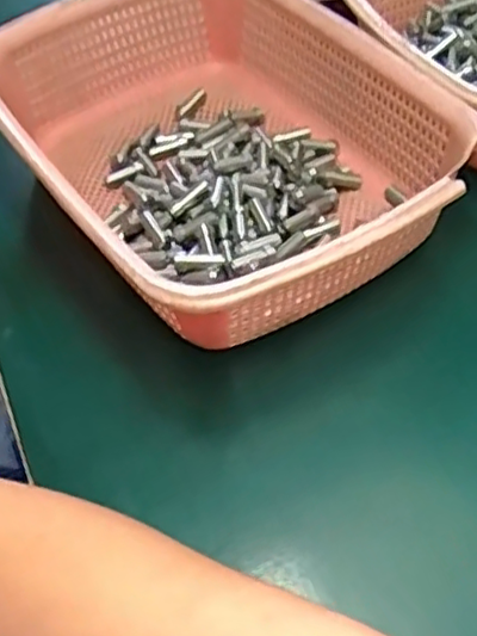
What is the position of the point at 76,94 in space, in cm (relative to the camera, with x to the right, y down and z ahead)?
(-11.2, -15.5, 53.2)

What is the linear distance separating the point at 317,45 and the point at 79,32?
16.3 centimetres

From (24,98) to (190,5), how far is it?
0.431 feet

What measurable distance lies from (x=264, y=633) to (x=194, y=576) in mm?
37

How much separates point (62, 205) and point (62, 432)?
0.118 metres

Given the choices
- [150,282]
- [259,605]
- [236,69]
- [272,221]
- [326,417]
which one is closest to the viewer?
[259,605]

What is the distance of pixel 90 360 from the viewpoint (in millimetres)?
417

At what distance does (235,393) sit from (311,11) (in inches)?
9.92

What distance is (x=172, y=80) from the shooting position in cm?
56.3

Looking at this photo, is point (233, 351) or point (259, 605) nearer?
point (259, 605)

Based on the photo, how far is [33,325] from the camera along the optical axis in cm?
43.1

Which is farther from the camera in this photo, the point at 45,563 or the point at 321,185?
the point at 321,185

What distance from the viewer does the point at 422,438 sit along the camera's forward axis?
0.360 metres

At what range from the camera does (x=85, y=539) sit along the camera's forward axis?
284mm

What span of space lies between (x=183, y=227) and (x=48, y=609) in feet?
0.757

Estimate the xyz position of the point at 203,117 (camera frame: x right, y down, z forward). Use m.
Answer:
(-0.025, -0.141, 0.536)

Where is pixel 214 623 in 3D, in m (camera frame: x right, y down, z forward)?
(-0.008, 0.105, 0.254)

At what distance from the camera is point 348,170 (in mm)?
470

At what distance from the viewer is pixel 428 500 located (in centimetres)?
34.7

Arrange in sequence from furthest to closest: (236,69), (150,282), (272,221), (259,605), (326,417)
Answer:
(236,69) → (272,221) → (326,417) → (150,282) → (259,605)

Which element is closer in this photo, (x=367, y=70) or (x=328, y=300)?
(x=328, y=300)

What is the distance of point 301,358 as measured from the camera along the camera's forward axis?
39.1cm

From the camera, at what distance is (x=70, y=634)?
0.258 m
